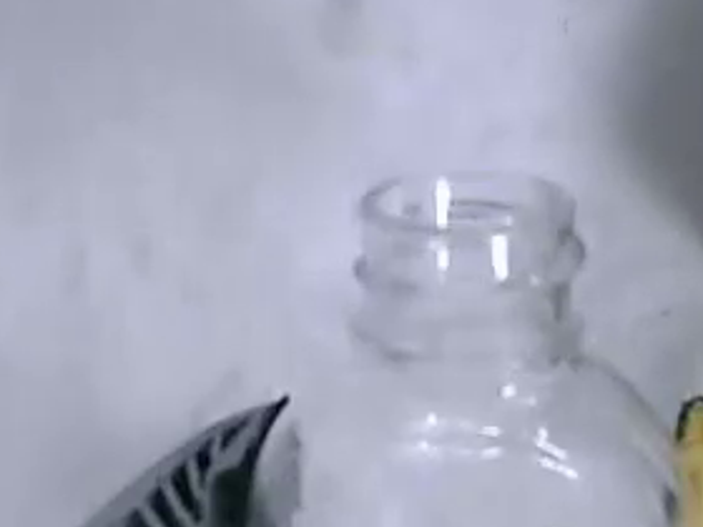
distance from camera to point column 561, row 242 (cm)?
=> About 20.4 cm.
Can you tell how far point column 16, row 319 is from the camera (cm)?
=> Roughly 20.7 cm from the viewpoint.
Roughly how far is point column 638, row 144 from point column 561, row 242 in the actual scene (cm)?
=> About 2.3 cm, straight-line.
How far away from the viewer does point column 197, row 345 sit (cm)?
=> 20.8 cm or so.
Measure point column 197, row 345 to point column 252, row 400, straight line. Measure in cm.
=> Approximately 1.4 cm.
How far from the camera would you say point column 638, row 144 is (cm)?
=> About 20.6 cm from the camera.
What's the distance to point column 36, row 186 from the camera position (cm)?
=> Point column 36, row 186 sits about 20.6 cm away.
